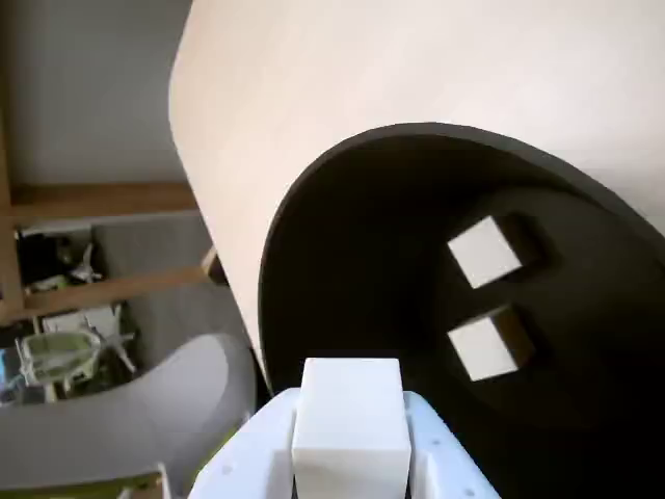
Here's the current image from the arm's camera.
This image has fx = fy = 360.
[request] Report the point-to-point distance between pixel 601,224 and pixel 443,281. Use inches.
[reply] 2.7
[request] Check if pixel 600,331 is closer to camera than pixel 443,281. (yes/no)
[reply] yes
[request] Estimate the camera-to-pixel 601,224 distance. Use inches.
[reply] 5.6
